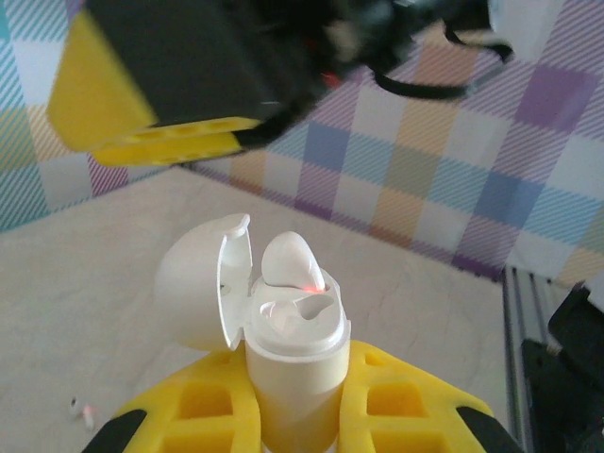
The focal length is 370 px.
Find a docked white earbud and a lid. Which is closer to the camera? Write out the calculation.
Docked white earbud: pixel (290, 264), depth ≈ 8.3 cm
Lid: pixel (202, 278), depth ≈ 6.2 cm
Compare the depths: 6.2 < 8.3
Answer: lid
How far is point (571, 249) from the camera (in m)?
0.638
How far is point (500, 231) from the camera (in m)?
0.676
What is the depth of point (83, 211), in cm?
62.5
